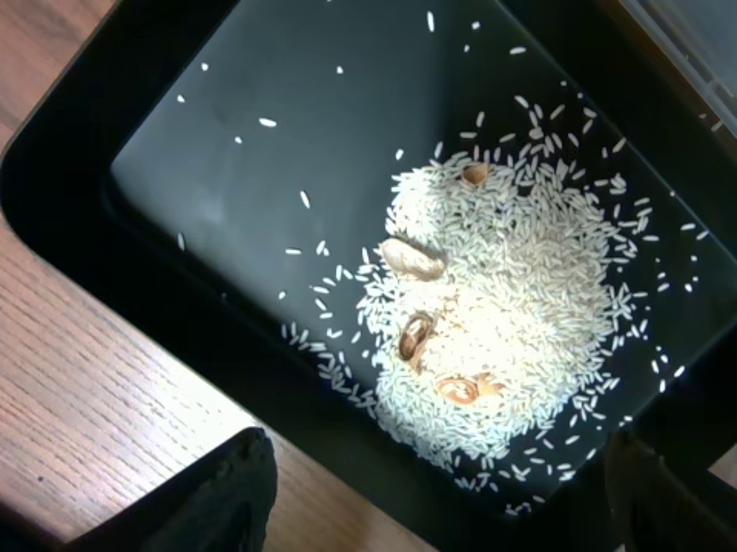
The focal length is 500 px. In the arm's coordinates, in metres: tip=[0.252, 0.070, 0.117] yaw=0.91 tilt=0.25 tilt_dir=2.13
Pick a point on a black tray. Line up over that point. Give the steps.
Black tray: at (100, 235)
Where the gripper would land: (409, 292)
Error right in the image ≈ -0.122 m
Error up in the image ≈ 0.025 m
Image right, in the arm's axes = (cos(yaw), sin(yaw)) = (cos(0.91), sin(0.91)) = (0.614, 0.790)
Image up, in the arm's axes = (-sin(yaw), cos(yaw)) = (-0.790, 0.614)
Move = error right × image right + error up × image up = -0.122 × (0.614, 0.790) + 0.025 × (-0.790, 0.614) = (-0.095, -0.081) m
New position = tip + move = (0.252, 0.070) + (-0.095, -0.081) = (0.157, -0.011) m
Length of the move = √((-0.095)² + (-0.081)²) = 0.125 m
Lined up before moving (within 0.02 m)? 0.125 ≥ 0.02, so no
